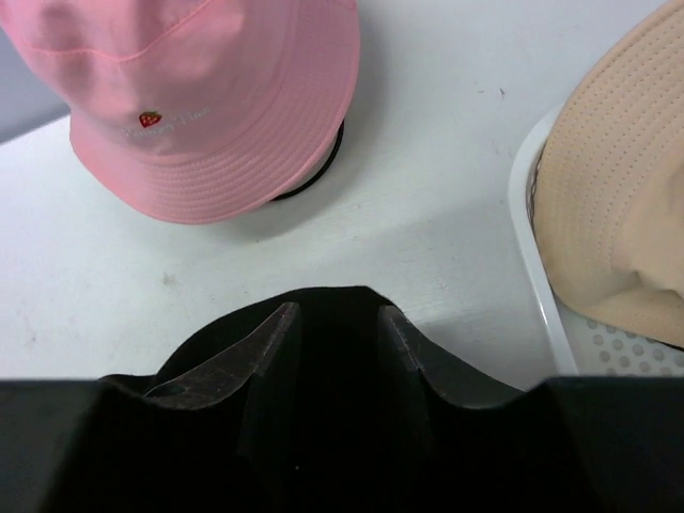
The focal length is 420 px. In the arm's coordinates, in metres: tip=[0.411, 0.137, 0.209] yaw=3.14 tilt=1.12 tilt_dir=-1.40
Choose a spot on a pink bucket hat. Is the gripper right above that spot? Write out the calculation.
Pink bucket hat: at (207, 104)
Where the gripper would land: (425, 331)
Offset right in the picture ≈ -0.100 m
Offset up in the picture ≈ 0.132 m
Picture right, in the arm's axes = (cos(yaw), sin(yaw)) = (cos(3.14), sin(3.14)) = (-1.000, 0.002)
Picture up, in the arm's axes = (-sin(yaw), cos(yaw)) = (-0.002, -1.000)
Move = offset right · picture right + offset up · picture up = -0.100 · (-1.000, 0.002) + 0.132 · (-0.002, -1.000) = (0.100, -0.132) m
Goal = tip + move = (0.411, 0.137) + (0.100, -0.132) = (0.511, 0.005) m
Length of the move = √(0.100² + (-0.132)²) = 0.166 m
Lined up (within 0.02 m)? 0.166 ≥ 0.02, so no
